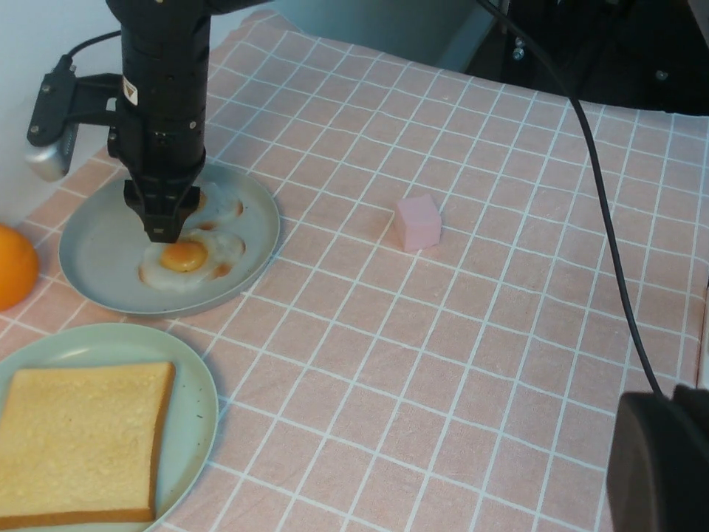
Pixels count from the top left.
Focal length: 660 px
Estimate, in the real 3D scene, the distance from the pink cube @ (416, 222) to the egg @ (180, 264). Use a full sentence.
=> The direct distance between the pink cube @ (416, 222) and the egg @ (180, 264) works out to 21.8cm.
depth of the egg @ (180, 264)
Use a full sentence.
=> The egg @ (180, 264) appears at a camera distance of 60.2cm.
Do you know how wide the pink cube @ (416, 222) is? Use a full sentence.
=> The pink cube @ (416, 222) is roughly 4.4cm across.
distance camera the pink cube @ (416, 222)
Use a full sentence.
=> Relative to the camera, the pink cube @ (416, 222) sits at a depth of 62.4cm.
